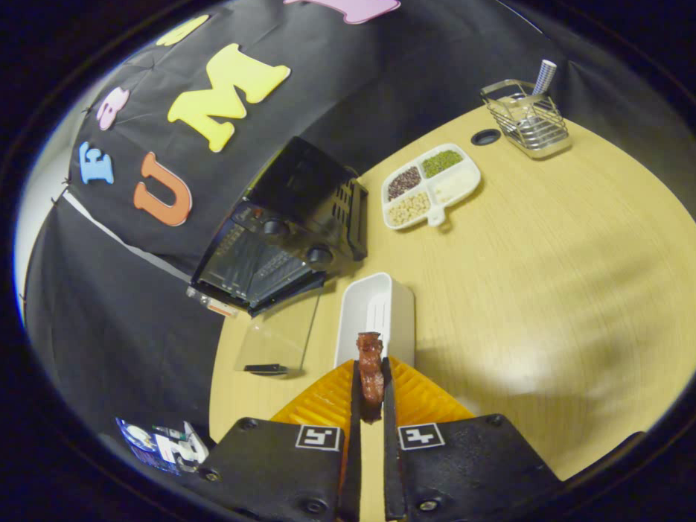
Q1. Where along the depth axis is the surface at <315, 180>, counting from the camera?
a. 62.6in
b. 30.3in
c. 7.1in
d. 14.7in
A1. d

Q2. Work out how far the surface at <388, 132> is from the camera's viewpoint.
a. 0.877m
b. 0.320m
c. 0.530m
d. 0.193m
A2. c

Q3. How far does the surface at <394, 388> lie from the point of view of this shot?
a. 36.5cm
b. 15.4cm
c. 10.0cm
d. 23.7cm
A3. c

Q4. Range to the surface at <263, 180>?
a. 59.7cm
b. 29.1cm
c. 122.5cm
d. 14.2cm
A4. b

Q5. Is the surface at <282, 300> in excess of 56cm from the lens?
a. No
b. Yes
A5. a

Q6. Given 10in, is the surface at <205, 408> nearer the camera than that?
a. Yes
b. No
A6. b

